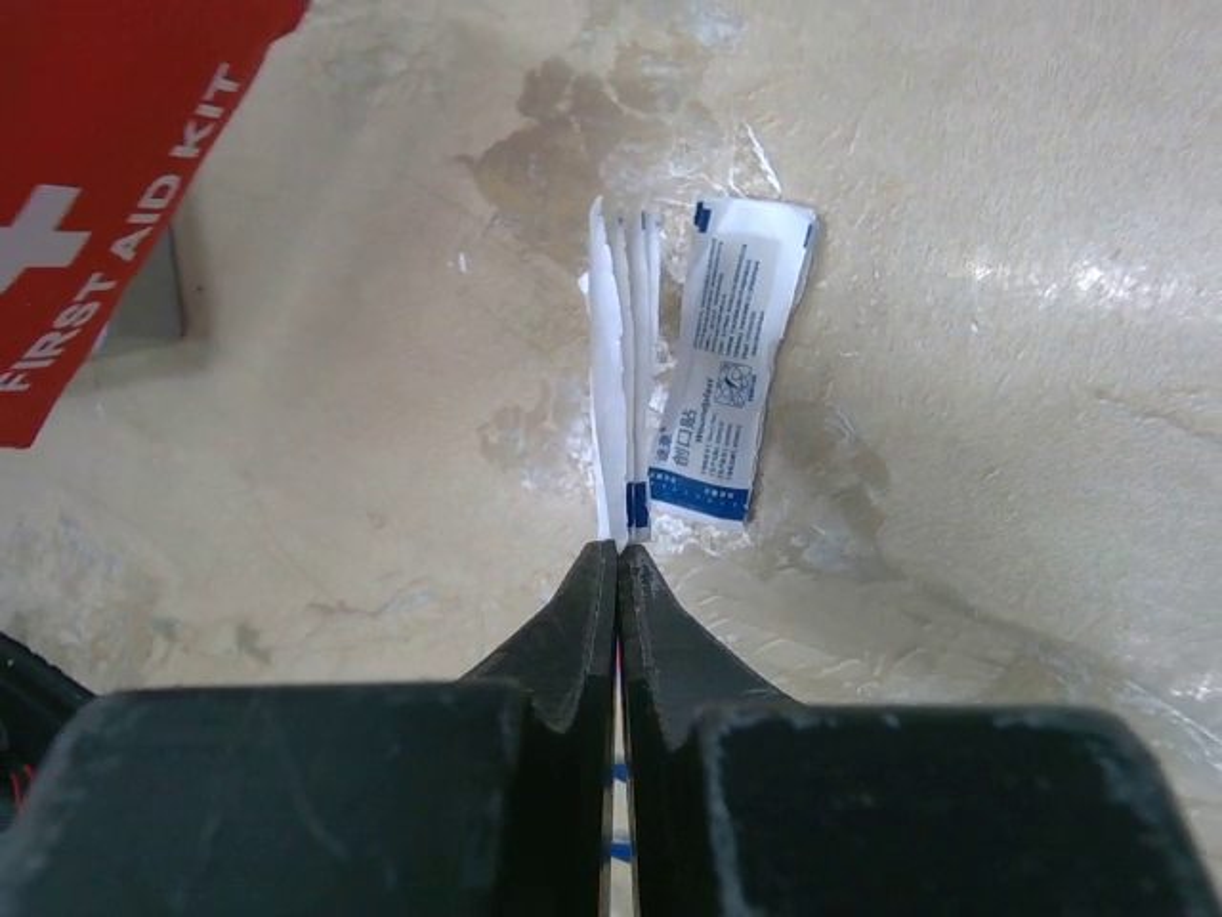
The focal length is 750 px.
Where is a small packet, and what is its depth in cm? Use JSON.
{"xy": [753, 247], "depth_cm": 18.8}
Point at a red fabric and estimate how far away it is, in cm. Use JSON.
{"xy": [121, 94], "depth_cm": 15.4}
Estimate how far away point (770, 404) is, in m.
0.201
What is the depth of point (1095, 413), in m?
0.167
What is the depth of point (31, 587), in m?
0.385
